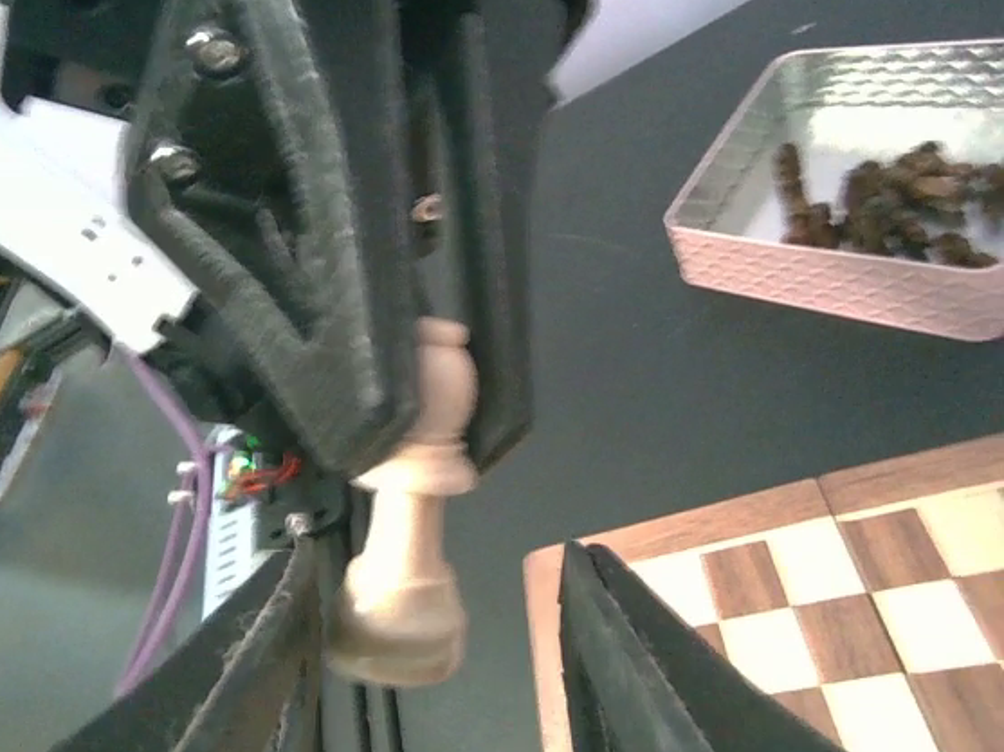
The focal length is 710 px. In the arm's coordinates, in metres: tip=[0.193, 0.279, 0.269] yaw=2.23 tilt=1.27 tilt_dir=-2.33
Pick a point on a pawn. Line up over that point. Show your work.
Pawn: at (397, 628)
Spot straight below the gripper: (440, 583)
Error right in the image: about 0.001 m
Error up in the image: about -0.011 m
Image right, in the arm's axes = (cos(yaw), sin(yaw)) = (cos(2.23), sin(2.23)) = (-0.612, 0.790)
Image up, in the arm's axes = (-sin(yaw), cos(yaw)) = (-0.790, -0.612)
Move = error right * image right + error up * image up = 0.001 * (-0.612, 0.790) + (-0.011) * (-0.790, -0.612) = (0.008, 0.008) m
New position = tip + move = (0.193, 0.279) + (0.008, 0.008) = (0.201, 0.287) m
Length of the move = sqrt(0.008^2 + 0.008^2) = 0.011 m
Already lined up (within 0.02 m)? 0.011 < 0.02, so yes
